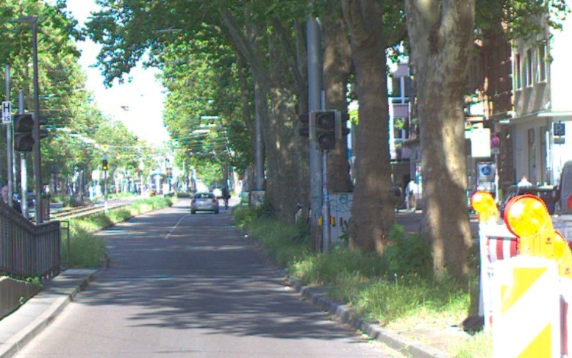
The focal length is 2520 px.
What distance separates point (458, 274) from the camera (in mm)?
30442

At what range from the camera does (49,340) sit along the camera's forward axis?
1001 inches

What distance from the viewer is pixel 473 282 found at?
27.8 m

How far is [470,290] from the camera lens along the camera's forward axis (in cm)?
2782

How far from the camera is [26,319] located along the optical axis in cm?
2794

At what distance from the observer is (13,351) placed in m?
22.7

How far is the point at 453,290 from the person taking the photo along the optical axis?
27886 millimetres
